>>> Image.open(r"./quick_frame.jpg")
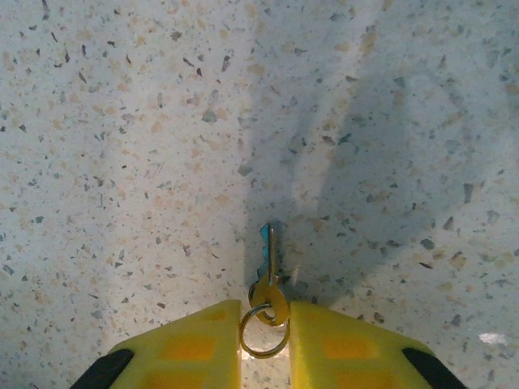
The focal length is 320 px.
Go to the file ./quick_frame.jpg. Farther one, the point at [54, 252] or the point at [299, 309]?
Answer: point at [54, 252]
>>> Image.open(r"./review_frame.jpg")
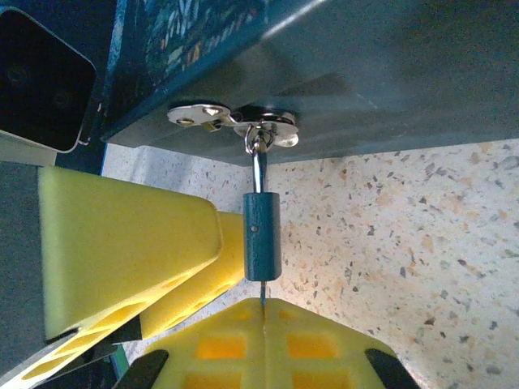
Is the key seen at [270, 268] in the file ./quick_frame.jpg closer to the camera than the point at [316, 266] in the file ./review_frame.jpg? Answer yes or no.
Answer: yes
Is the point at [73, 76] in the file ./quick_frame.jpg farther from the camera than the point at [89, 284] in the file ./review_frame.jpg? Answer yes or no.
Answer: yes
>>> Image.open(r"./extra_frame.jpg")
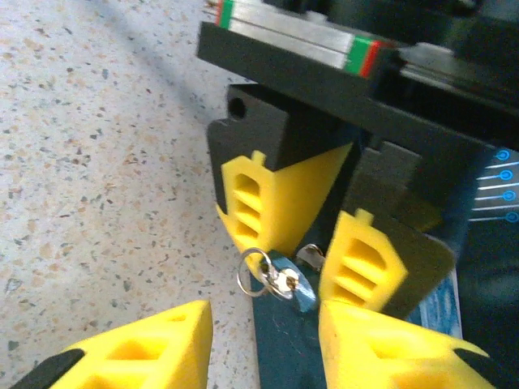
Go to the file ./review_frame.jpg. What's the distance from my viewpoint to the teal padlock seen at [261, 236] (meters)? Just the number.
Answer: 0.087
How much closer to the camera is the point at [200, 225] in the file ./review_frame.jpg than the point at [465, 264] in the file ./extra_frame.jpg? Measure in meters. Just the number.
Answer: 0.472
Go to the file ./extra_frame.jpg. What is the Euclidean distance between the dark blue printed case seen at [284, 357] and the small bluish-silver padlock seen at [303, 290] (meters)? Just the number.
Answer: 0.071
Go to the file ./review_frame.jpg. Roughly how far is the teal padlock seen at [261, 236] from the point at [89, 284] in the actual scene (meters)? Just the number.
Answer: 0.042
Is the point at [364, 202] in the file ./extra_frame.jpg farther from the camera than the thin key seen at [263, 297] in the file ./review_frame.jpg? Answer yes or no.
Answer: no
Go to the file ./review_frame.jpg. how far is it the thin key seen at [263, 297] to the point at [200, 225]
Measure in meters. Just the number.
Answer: 0.030
